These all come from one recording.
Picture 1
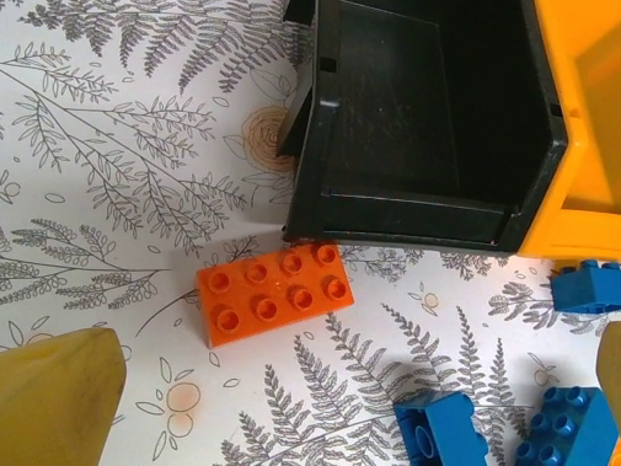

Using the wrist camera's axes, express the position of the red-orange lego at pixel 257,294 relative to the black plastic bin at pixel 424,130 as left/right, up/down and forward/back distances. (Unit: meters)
left: 0.084, down: 0.076, back: 0.090
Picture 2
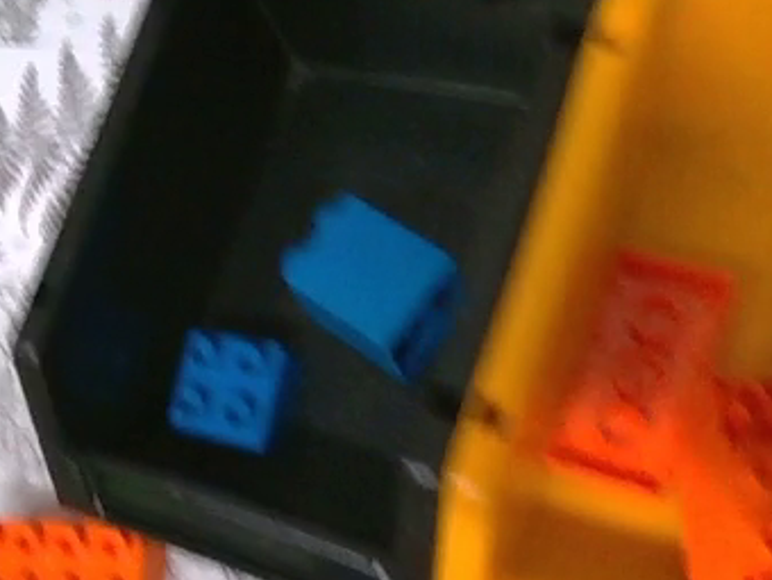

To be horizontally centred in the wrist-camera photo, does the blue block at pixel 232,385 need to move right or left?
right
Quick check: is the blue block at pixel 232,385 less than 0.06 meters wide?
yes
